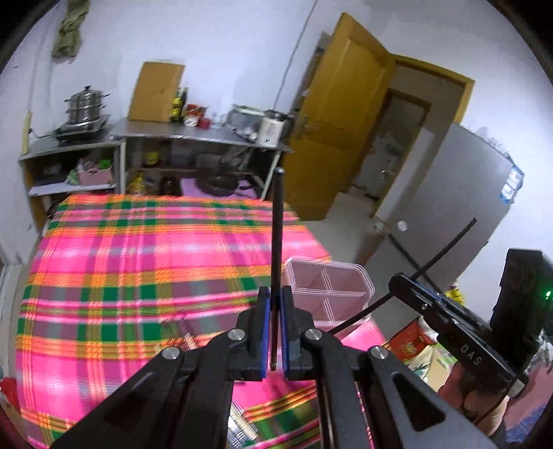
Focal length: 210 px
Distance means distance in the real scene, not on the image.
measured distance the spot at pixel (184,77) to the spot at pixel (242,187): 94 cm
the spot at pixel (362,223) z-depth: 262 cm
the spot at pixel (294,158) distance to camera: 155 cm
